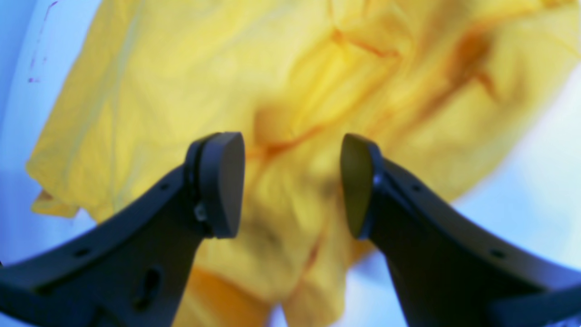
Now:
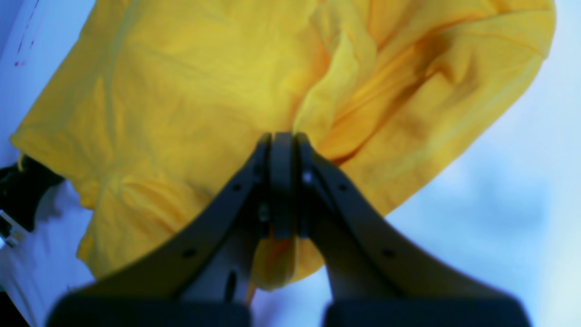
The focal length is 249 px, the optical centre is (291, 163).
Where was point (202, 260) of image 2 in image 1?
on the gripper
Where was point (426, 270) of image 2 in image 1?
on the gripper
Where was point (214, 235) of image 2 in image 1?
on the gripper
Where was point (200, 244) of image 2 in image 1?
on the gripper
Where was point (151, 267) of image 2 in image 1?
on the gripper
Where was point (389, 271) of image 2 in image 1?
on the gripper
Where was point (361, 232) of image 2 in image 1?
on the gripper
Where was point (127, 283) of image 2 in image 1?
on the gripper
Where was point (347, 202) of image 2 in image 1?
on the gripper
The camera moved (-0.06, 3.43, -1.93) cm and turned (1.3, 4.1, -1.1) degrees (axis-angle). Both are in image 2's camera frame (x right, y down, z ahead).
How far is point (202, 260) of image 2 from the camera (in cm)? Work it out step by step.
Same point in image 1: it moves with the camera, so can't triangulate
Estimated depth ≈ 5.6 cm
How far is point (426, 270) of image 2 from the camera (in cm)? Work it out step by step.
Same point in image 1: it moves with the camera, so can't triangulate
Estimated depth ≈ 5.3 cm
